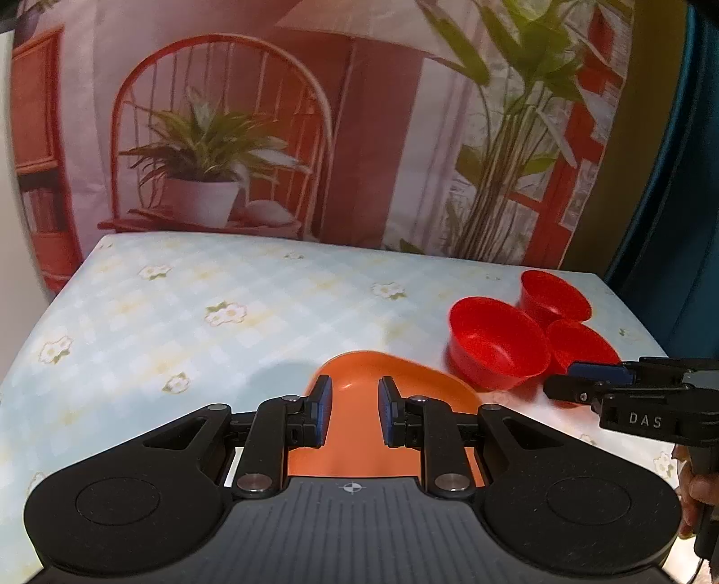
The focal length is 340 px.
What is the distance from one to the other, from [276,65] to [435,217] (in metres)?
0.373

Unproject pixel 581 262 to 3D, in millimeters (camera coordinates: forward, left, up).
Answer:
(644, -530, 94)

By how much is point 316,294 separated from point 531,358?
259mm

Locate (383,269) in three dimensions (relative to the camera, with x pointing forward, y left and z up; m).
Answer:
(0.476, -0.044, 0.048)

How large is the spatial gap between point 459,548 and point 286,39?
1.828 feet

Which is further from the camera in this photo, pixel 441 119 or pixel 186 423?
pixel 441 119

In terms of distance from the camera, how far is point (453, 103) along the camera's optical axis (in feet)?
1.470

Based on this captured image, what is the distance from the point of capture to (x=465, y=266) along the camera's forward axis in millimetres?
529

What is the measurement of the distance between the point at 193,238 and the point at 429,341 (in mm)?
377

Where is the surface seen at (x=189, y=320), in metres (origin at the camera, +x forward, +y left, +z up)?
(0.333, 0.177, -0.018)

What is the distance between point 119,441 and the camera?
0.207 m

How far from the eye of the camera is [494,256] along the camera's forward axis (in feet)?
2.017

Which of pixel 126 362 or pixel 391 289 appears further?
pixel 391 289

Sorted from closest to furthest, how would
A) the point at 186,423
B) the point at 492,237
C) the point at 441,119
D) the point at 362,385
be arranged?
1. the point at 186,423
2. the point at 362,385
3. the point at 441,119
4. the point at 492,237

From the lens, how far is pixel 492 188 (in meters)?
0.535

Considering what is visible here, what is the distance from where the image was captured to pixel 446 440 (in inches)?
3.03

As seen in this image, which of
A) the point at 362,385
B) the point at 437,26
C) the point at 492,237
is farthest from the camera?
the point at 492,237

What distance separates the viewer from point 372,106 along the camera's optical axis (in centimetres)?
45.3

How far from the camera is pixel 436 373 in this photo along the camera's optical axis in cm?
25.5

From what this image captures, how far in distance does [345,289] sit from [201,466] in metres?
0.363

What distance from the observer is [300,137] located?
481 millimetres

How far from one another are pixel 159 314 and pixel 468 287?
1.352ft

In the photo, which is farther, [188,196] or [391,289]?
[188,196]
